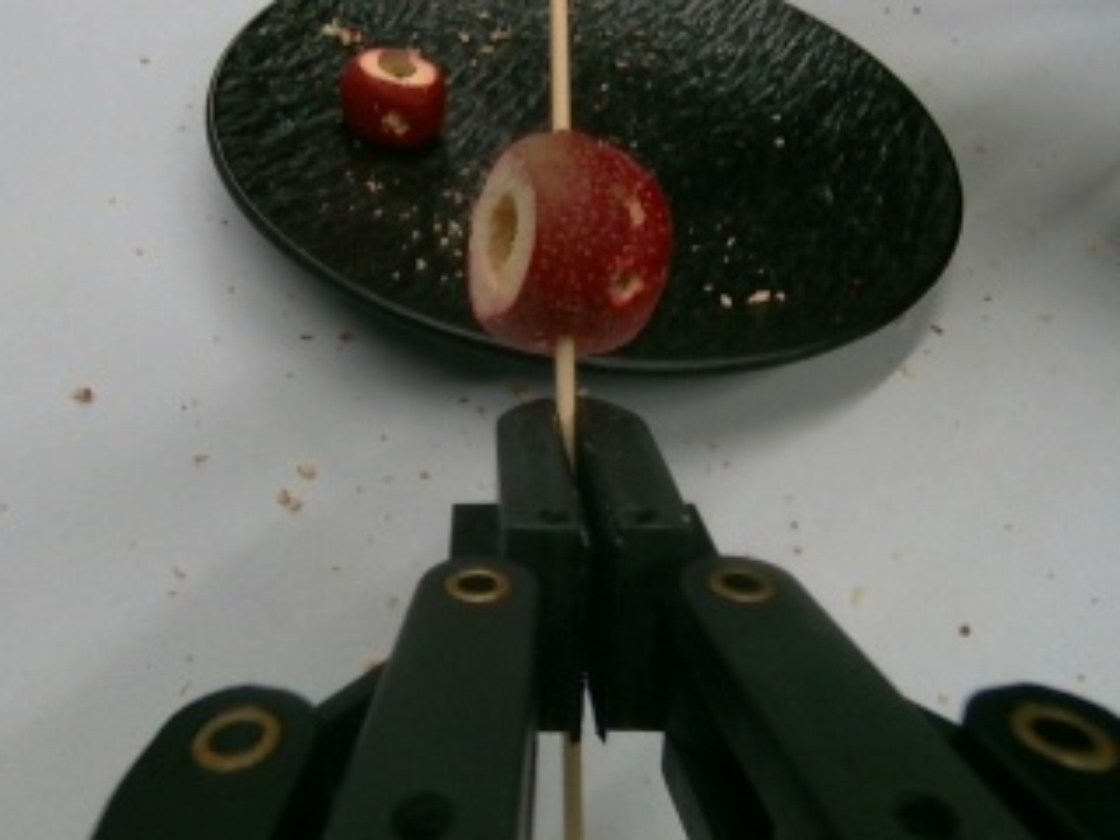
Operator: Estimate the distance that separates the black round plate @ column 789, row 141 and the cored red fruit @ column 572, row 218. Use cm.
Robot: 18.6 centimeters
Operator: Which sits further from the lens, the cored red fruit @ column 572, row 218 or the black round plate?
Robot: the black round plate
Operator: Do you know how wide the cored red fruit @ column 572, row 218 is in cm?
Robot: 2.4 centimeters
